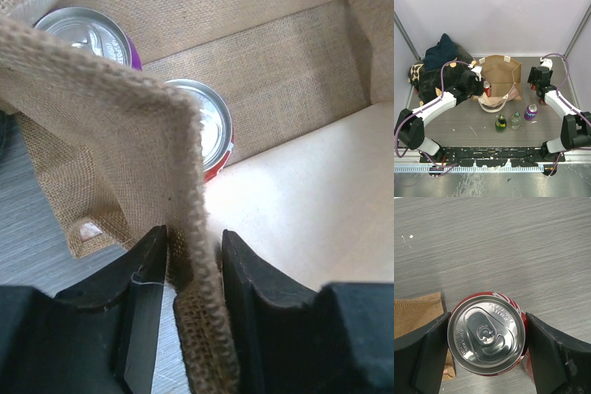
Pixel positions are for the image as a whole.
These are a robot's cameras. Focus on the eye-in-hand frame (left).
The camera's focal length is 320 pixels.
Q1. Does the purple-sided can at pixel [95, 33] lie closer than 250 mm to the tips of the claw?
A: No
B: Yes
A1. B

